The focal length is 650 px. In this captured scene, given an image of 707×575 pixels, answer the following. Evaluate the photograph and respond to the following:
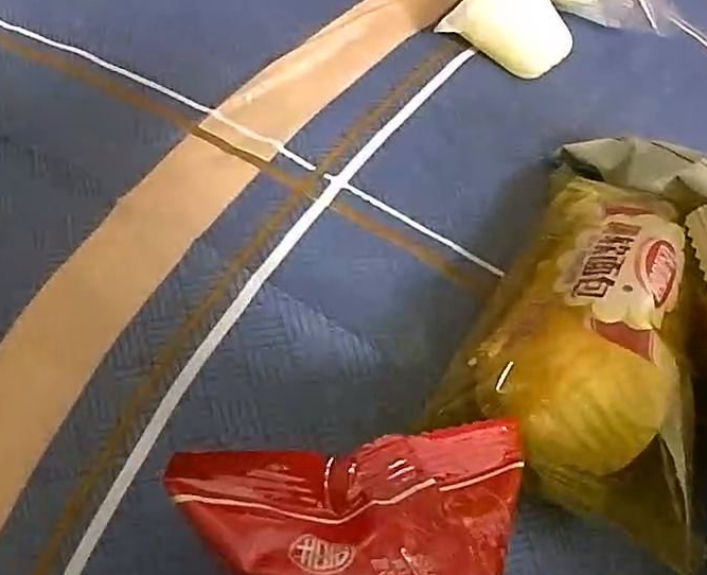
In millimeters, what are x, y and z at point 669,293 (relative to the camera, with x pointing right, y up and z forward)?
(69, 2, 132)

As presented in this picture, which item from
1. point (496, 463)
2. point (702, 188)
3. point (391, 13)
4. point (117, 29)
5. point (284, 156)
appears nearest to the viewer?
point (496, 463)

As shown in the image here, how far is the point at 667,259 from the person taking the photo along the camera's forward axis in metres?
0.137

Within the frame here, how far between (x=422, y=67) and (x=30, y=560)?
0.193 m

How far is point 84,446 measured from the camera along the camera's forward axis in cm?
13.5

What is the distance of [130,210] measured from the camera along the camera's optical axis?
169 mm

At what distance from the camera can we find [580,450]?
121 millimetres

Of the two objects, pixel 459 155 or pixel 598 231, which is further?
pixel 459 155

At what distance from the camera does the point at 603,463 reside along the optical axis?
12.0 centimetres

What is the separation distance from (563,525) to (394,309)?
0.069 m

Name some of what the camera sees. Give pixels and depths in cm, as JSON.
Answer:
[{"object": "yellow bag", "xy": [587, 365], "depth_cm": 12.1}]

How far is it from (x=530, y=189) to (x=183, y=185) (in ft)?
0.341

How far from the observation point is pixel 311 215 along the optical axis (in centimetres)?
17.8

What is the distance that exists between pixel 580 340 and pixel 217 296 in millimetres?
87

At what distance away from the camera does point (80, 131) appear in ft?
0.596

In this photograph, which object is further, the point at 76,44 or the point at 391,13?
the point at 391,13

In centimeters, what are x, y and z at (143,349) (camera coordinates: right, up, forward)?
(-5.0, -1.3, 14.9)

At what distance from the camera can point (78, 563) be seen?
121 millimetres
